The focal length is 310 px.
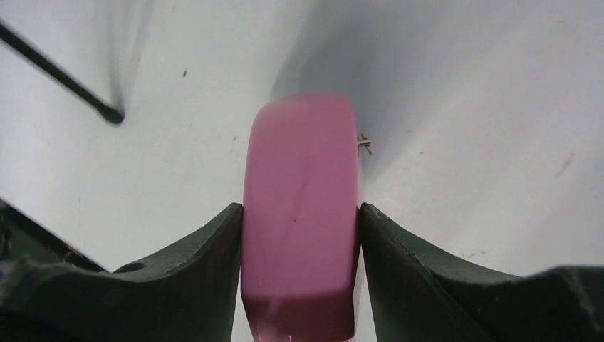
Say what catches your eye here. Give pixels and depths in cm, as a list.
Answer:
- metronome (300, 214): 13.4 cm

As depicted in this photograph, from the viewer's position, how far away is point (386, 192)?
0.313 meters

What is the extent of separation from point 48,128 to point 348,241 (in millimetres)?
443

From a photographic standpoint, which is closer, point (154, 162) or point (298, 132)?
point (298, 132)

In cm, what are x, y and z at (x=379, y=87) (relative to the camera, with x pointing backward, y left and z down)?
(-29.7, -7.2, -8.3)

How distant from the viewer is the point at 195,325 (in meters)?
0.076

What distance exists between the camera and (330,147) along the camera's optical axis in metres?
0.154

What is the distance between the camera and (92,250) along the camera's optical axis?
1.340 feet

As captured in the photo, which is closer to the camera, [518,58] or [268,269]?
[268,269]

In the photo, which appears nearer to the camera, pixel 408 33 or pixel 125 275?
pixel 125 275

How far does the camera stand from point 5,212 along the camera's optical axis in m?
0.426

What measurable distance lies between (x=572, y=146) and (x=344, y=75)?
214 mm

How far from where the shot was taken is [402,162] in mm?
304

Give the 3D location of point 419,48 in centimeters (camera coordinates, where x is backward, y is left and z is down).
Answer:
(-28.3, -10.7, -11.5)

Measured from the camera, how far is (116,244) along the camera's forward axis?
399 millimetres

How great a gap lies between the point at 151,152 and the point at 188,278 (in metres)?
0.334

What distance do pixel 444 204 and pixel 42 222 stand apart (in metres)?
0.514

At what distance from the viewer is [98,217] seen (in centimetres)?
39.6
